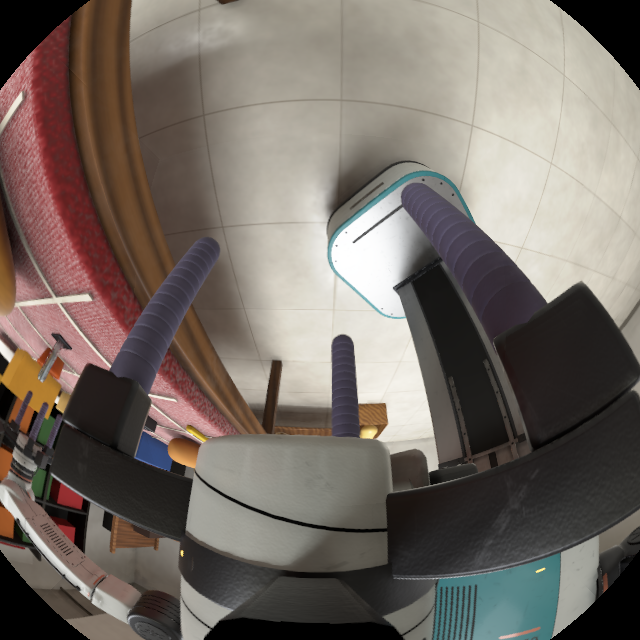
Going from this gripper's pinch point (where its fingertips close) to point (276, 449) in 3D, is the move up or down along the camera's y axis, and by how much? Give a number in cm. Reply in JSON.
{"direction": "down", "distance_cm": 5.5}

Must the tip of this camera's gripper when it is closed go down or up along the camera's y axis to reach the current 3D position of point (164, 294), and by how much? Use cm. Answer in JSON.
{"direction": "down", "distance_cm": 2.2}

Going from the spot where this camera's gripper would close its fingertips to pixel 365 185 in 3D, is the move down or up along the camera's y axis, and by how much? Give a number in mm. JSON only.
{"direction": "up", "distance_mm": 433}

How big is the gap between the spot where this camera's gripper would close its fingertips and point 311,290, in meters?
1.052

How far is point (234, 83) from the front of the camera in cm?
48.9

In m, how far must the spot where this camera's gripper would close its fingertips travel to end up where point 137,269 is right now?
0.241

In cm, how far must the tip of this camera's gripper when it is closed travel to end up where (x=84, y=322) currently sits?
34.9

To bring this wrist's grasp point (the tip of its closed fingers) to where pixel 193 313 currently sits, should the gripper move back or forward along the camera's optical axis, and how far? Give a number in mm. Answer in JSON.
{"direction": "forward", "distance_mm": 235}

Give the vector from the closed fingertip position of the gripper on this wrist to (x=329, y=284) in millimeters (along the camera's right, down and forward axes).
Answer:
(47, -142, 1015)

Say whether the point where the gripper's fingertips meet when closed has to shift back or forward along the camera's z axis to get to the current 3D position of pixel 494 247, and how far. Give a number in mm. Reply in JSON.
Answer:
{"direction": "back", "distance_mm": 90}

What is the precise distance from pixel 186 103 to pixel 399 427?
3.512m

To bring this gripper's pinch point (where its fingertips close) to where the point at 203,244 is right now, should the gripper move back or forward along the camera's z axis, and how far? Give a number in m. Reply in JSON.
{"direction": "back", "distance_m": 0.027}

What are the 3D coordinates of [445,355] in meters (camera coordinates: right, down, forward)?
(0.323, 0.091, 0.548)

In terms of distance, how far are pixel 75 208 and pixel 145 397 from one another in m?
0.238

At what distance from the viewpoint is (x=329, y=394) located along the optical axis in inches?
79.42

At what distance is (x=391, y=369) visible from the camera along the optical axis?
1707 millimetres

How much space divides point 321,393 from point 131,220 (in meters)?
1.972

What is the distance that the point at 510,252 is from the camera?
36.66 inches

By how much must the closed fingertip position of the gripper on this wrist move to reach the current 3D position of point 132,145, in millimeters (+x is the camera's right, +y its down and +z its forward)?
(-220, -173, 24)

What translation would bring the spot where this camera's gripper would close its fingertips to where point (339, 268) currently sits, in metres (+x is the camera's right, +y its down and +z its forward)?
(0.065, -0.140, 0.641)
